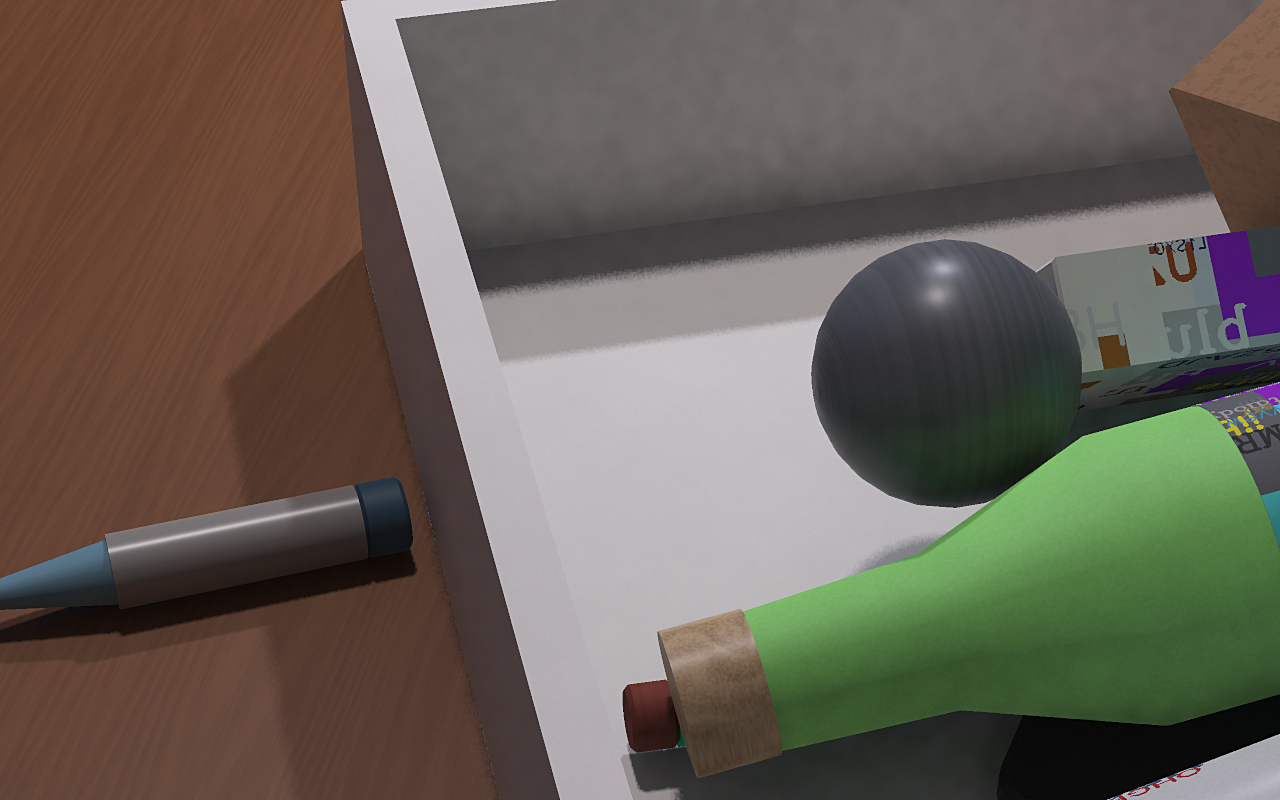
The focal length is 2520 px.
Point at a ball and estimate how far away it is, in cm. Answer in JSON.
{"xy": [946, 373], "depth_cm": 50.5}
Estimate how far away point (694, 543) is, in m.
0.575
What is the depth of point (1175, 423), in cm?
49.5
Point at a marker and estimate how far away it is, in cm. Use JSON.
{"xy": [220, 550], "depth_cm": 55.7}
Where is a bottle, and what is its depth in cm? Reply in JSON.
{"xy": [1026, 603], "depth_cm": 48.1}
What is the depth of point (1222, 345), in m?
0.544
